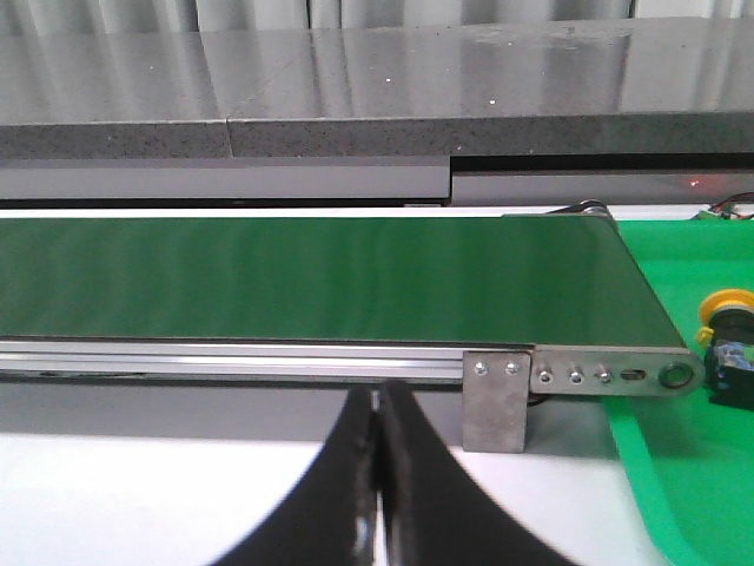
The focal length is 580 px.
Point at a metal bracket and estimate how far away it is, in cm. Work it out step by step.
Location: (495, 402)
Opposite edges: (462, 401), (526, 403)
Span in the image = √((526 - 462)² + (403 - 401)²) = 64 px
True span ≈ 3.3 cm
Distance from the camera = focal length × true span / span in the image = 580 × 3.3 / 64 = 29.9 cm
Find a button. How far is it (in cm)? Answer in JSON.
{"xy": [728, 343], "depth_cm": 34.5}
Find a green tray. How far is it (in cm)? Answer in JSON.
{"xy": [672, 471], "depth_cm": 30.5}
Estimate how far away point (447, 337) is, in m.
0.301
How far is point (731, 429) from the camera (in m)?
0.327
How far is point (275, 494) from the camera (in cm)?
30.8
